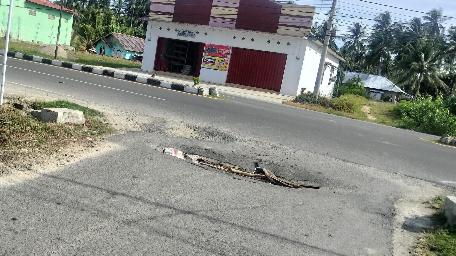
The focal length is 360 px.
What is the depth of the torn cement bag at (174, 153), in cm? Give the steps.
Edge pixels: (163, 149), (184, 156)
True span: about 37.1 cm
Span in the image = sqrt((184 - 163)^2 + (156 - 149)^2) = 22 px
Distance = focal length * true span / span in the image = 360 * 37.1 / 22 = 607.1 cm
